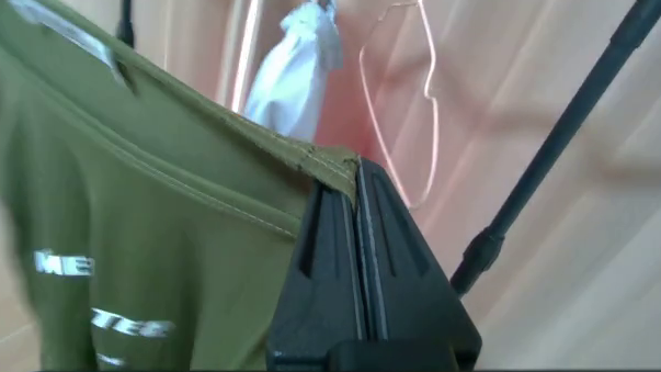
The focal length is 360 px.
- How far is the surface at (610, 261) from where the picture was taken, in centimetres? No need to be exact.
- 59 centimetres.
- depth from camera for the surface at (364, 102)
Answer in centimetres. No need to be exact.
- 65 centimetres.
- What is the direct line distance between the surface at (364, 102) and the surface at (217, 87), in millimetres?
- 315 millimetres.
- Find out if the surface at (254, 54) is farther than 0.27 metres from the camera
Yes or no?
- Yes.
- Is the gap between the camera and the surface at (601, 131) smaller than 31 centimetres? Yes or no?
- No.
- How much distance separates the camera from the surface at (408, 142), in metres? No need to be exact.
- 0.64 metres.
